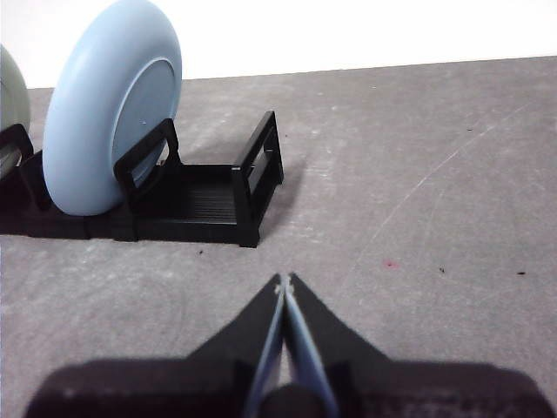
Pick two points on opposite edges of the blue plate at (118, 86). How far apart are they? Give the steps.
Physical span ≈ 17.2 cm
Opposite edges: (52, 198), (165, 17)
Apparent span = √((165 - 52)² + (198 - 17)²) = 213 px
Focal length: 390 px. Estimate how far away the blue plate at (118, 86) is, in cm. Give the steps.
Depth = focal length × physical span / apparent span = 390 × 17.2 / 213 = 31.5 cm
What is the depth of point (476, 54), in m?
0.691
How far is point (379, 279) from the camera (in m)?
0.291
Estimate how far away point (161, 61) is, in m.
0.339
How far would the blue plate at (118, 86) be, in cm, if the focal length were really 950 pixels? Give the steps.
Depth = focal length × physical span / apparent span = 950 × 17.2 / 213 = 76.7 cm
